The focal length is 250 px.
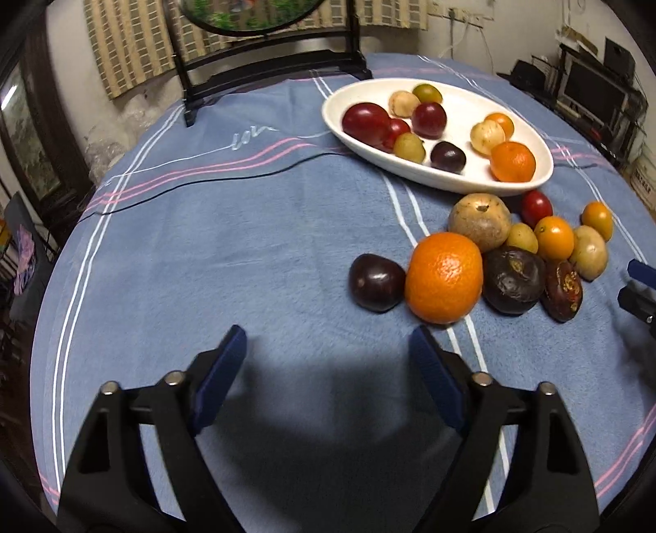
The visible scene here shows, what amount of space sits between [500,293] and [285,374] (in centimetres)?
12.2

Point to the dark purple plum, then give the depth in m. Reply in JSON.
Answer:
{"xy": [376, 282], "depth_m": 0.122}

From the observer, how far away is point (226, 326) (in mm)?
135

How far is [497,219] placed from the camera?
13.0 centimetres

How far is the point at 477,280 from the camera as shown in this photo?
4.00 inches

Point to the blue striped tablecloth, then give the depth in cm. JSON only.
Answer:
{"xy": [245, 246], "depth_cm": 16.8}

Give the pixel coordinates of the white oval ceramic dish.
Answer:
[545,164]

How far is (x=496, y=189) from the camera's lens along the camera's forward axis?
143 mm

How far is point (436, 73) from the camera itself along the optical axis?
1.272ft

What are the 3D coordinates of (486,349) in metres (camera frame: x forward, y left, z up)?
(0.113, -0.088, -0.050)

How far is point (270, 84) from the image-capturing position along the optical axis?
0.411 meters

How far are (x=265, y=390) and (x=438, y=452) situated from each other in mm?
92

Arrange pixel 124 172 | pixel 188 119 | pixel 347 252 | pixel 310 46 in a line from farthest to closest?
pixel 310 46 → pixel 188 119 → pixel 124 172 → pixel 347 252

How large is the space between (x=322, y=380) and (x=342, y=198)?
0.129 m

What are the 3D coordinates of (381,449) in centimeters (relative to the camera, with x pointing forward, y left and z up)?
(9.1, -2.5, -8.8)

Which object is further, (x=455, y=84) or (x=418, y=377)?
(x=455, y=84)

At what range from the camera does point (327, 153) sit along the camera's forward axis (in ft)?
0.675

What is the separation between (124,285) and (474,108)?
0.449 metres

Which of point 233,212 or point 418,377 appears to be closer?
point 418,377

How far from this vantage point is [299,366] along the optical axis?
0.119 m
